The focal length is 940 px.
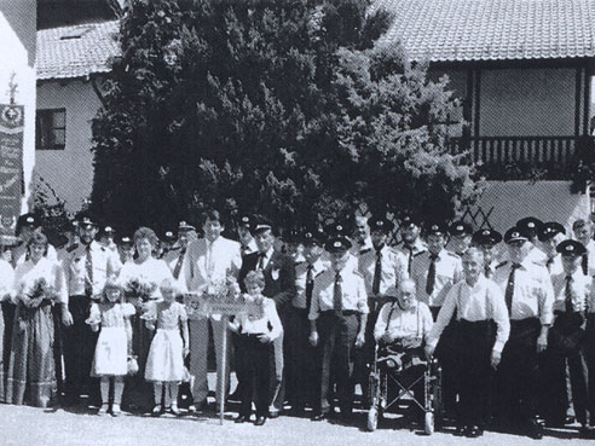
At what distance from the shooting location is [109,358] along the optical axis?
33.8 ft

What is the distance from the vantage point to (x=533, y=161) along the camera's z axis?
22.8m

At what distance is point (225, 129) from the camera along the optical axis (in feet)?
46.3

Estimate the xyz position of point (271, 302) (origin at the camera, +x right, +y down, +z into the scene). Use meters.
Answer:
(-0.28, 0.87, 10.23)

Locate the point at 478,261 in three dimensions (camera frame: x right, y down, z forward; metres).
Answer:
(1.86, 0.40, 9.65)

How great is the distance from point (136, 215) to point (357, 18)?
4.73 metres

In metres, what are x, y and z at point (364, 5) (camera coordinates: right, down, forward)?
(1.05, -3.42, 14.74)

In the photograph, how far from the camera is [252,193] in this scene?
14.0m

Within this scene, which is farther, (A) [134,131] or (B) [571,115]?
(B) [571,115]

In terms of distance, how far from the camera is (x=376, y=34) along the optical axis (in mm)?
15042

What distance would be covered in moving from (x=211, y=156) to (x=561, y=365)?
661 cm

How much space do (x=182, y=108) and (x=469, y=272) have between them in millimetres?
6662

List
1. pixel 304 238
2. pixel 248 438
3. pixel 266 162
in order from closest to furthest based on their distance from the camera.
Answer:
pixel 248 438, pixel 304 238, pixel 266 162

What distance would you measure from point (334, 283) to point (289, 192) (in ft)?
12.1

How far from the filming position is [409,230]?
35.7ft

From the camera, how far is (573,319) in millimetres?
9703

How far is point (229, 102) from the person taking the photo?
1405 centimetres

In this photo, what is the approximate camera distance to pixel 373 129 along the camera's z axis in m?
14.4

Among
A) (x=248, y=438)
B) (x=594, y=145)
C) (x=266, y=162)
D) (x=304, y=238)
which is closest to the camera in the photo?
(x=248, y=438)

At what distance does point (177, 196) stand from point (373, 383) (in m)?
5.70

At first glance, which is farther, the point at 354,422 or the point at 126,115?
the point at 126,115

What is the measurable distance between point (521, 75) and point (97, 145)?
12.0 metres

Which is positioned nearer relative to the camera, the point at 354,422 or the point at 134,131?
the point at 354,422
